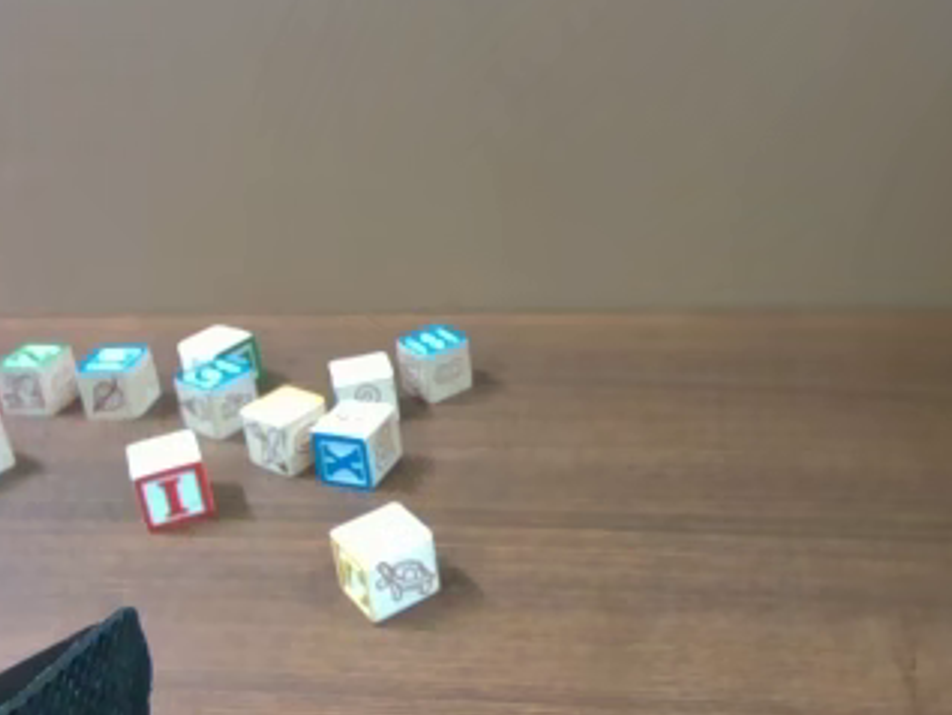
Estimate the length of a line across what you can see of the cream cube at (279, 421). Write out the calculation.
Actual size ≈ 4.1 cm
Endpoints: (268, 467), (289, 385)
Size in the image = √((289 - 268)² + (467 - 385)²) = 85 px
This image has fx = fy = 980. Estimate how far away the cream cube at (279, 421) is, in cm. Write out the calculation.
Distance from the camera = focal length × actual size / size in the image = 980 × 4.1 / 85 = 47.3 cm
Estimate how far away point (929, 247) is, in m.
0.620
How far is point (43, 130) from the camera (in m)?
0.619
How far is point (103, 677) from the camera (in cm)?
8.7
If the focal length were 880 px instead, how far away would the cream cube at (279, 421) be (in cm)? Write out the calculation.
Distance from the camera = focal length × actual size / size in the image = 880 × 4.1 / 85 = 42.4 cm
